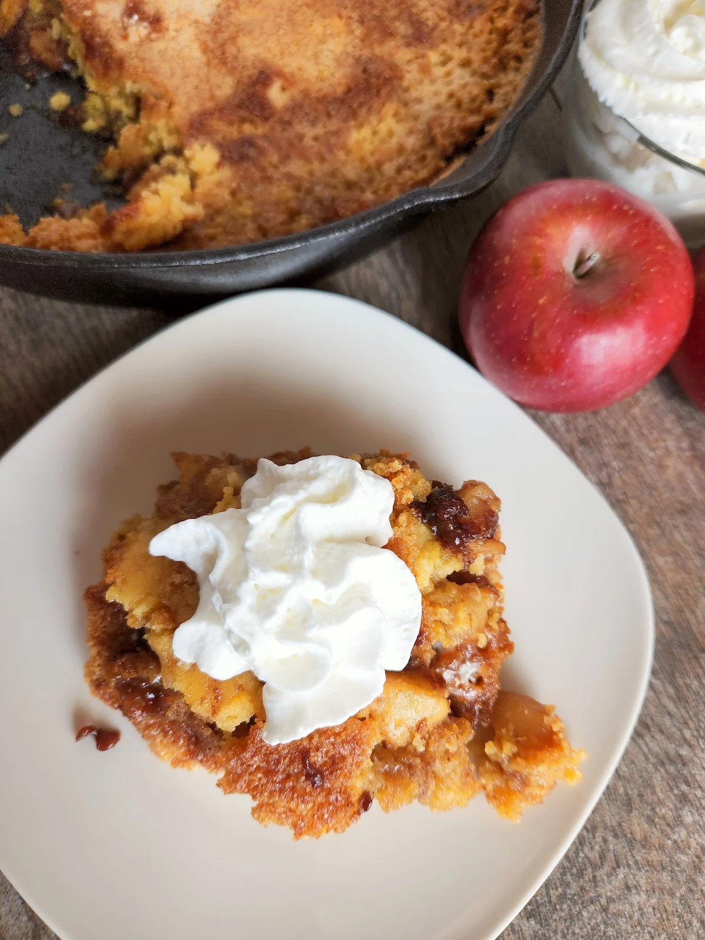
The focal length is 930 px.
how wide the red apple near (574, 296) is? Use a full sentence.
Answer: The real-world width of the red apple near (574, 296) is close to 7.7 centimeters.
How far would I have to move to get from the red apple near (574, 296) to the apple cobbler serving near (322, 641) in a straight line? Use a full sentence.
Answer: Between the red apple near (574, 296) and the apple cobbler serving near (322, 641), the distance is 13.4 centimeters.
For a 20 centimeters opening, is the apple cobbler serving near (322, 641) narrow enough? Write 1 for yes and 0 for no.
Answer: 1
